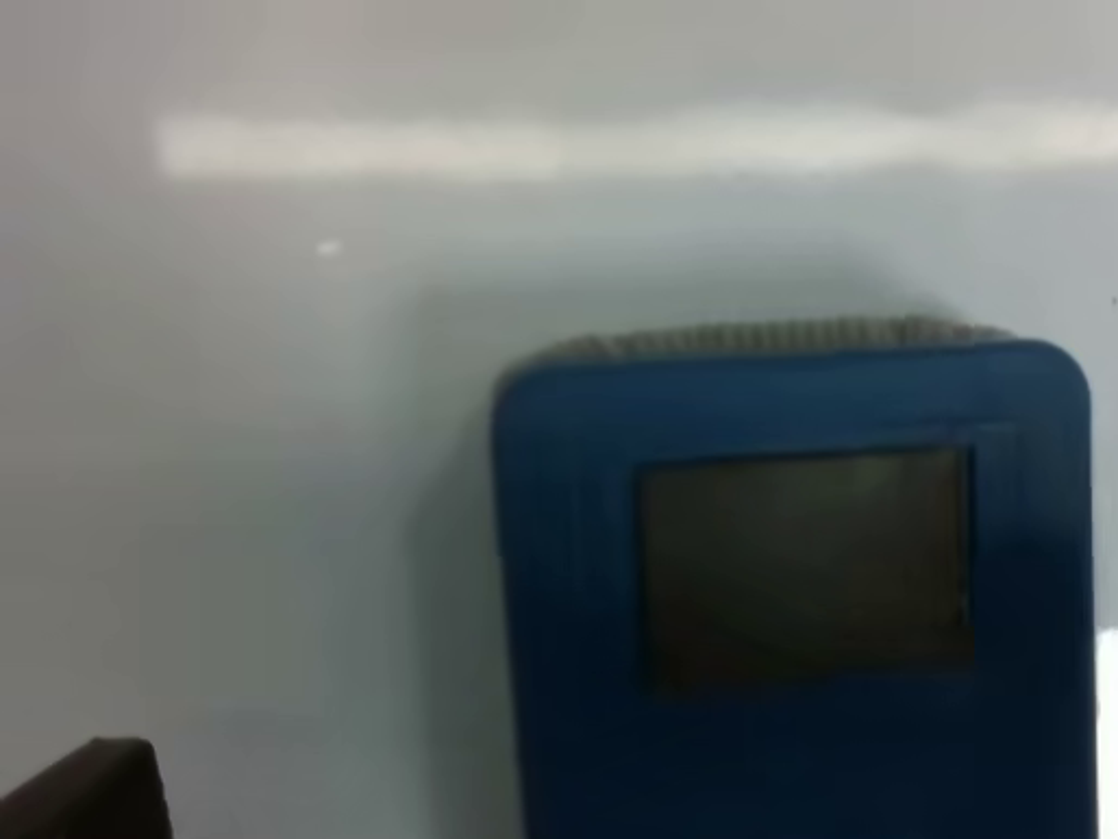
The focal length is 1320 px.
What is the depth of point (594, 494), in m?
0.118
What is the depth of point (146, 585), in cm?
14.2
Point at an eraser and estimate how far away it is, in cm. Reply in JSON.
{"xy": [794, 696], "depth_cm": 12.1}
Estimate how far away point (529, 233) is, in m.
0.145
